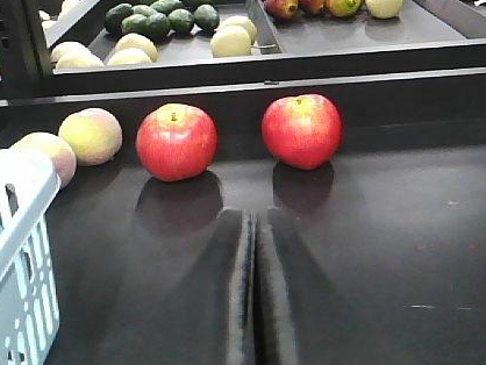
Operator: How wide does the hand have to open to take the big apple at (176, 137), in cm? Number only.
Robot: 9.6
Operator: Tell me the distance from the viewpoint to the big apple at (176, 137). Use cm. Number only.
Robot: 67.1
